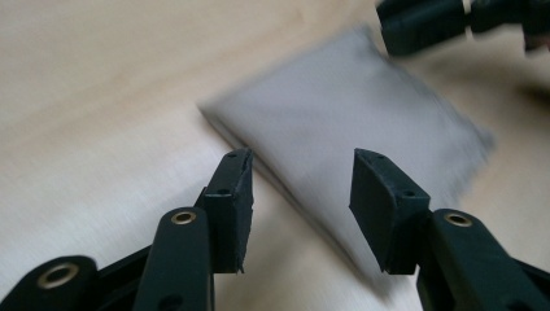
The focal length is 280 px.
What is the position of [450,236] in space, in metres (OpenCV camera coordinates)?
(0.037, 0.017, 0.059)

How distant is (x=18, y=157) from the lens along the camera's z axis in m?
0.12

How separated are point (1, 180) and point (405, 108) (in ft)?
0.69

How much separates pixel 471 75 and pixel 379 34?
0.243 ft

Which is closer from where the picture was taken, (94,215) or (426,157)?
(94,215)

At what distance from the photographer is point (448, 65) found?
0.21m

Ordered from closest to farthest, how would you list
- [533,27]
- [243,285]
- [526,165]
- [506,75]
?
1. [243,285]
2. [533,27]
3. [526,165]
4. [506,75]

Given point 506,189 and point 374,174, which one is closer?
point 374,174

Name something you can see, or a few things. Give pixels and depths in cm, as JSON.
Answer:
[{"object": "cloth", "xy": [337, 117], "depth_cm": 16.5}]

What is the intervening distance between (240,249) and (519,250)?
0.15m

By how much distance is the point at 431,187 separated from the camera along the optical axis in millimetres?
152

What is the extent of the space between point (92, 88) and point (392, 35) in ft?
0.56

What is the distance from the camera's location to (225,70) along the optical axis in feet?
0.55

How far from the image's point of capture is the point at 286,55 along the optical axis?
0.601 feet

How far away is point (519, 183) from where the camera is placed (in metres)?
0.16

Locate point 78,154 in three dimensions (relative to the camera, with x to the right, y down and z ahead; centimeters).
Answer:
(-9.0, 0.0, 12.8)

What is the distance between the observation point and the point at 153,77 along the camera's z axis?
15.6cm

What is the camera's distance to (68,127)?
133 mm
